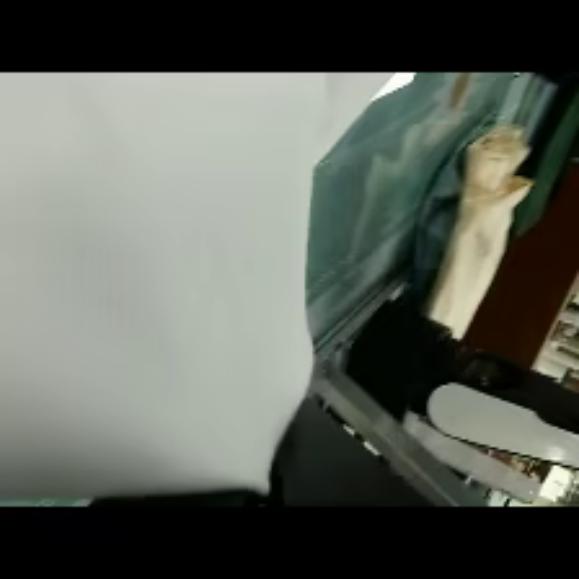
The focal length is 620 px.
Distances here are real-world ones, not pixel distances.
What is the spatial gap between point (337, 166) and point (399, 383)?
26.1 cm

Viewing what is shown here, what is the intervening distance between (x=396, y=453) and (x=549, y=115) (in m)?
0.583

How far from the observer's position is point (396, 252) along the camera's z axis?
625mm

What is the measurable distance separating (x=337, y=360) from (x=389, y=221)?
141 mm

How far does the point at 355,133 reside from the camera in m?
0.425

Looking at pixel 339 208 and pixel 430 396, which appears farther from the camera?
pixel 430 396

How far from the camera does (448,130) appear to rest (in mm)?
592

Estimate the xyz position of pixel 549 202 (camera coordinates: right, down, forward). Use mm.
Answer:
(452, -157, 1005)

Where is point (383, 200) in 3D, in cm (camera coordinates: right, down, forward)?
(9.7, -8.5, 53.1)

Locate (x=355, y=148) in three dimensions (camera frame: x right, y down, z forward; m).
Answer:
(0.060, -0.106, 0.436)

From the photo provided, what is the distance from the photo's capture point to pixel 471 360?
1.958 ft

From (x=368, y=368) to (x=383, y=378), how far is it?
0.019 meters

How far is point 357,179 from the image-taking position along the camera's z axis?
46.5cm

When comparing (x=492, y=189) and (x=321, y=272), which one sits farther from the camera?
(x=492, y=189)

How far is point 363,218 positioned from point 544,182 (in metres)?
0.535

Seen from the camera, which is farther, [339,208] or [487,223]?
[487,223]

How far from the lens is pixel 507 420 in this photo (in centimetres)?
56.8

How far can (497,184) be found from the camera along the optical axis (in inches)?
25.30

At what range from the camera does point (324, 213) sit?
44.2 cm

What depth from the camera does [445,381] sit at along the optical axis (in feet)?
1.941

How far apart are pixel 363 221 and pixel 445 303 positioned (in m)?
0.209
